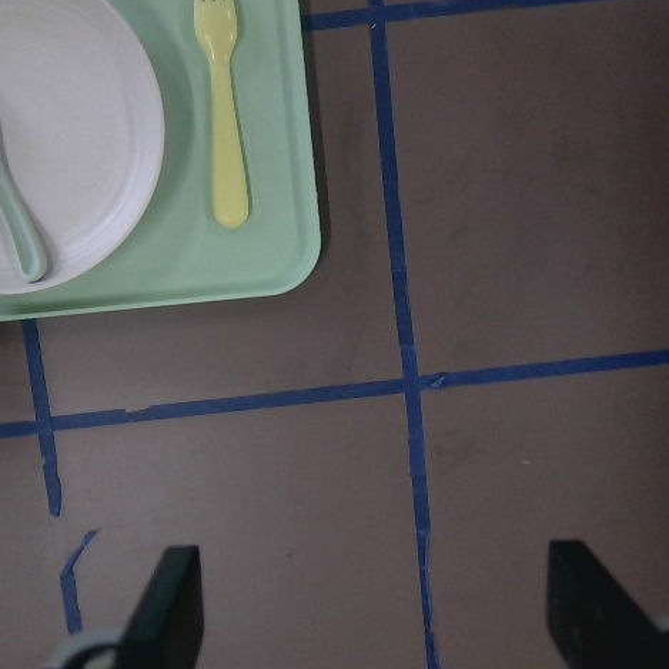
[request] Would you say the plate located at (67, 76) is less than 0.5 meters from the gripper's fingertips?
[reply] Yes.
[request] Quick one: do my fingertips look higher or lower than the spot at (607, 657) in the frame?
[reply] Higher.
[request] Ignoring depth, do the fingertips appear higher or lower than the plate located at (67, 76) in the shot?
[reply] Lower.
